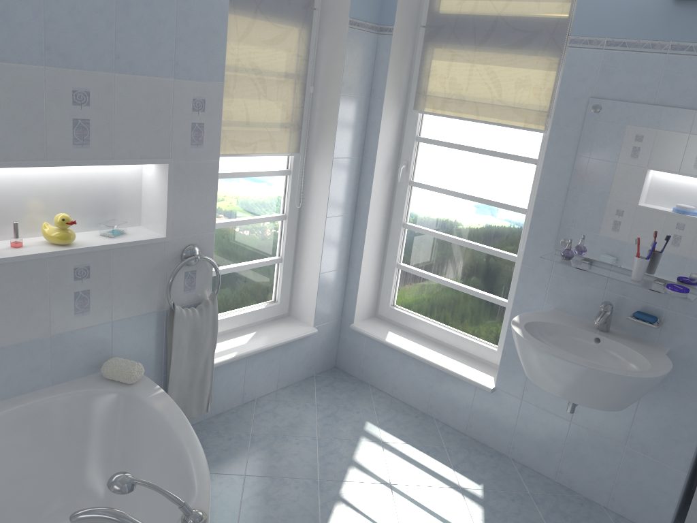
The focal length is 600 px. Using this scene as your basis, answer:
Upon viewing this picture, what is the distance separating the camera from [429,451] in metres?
3.07

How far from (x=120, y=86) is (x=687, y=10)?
219 cm

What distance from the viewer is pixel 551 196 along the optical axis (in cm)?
277

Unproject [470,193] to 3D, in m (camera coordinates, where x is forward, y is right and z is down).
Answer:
(3.28, 0.66, -0.37)

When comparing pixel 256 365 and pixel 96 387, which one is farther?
pixel 256 365

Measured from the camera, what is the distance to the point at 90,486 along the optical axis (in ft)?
7.75

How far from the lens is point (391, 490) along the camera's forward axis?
2.75m

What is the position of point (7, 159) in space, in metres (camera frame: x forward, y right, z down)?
(2.04, -1.15, -0.35)

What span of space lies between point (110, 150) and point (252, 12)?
1.01 m

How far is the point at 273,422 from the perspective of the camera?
3152 millimetres

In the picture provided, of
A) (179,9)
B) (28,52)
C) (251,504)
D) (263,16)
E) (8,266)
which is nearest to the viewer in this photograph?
(28,52)

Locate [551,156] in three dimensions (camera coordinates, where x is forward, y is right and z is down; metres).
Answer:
(2.75, 0.92, -0.48)

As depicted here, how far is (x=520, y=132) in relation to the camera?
10.00ft

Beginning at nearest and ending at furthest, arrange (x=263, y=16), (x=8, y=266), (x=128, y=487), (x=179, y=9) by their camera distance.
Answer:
(x=128, y=487) < (x=8, y=266) < (x=179, y=9) < (x=263, y=16)

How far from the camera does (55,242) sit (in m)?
2.30

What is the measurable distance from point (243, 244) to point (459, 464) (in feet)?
5.20

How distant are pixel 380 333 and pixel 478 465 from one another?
3.12 feet

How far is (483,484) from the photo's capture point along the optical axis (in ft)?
9.41

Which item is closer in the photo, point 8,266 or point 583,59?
point 8,266

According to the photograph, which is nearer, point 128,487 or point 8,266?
point 128,487

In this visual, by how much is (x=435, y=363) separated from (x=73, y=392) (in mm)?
1813

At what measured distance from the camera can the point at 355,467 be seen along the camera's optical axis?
9.42 ft

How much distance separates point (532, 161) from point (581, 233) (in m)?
0.51
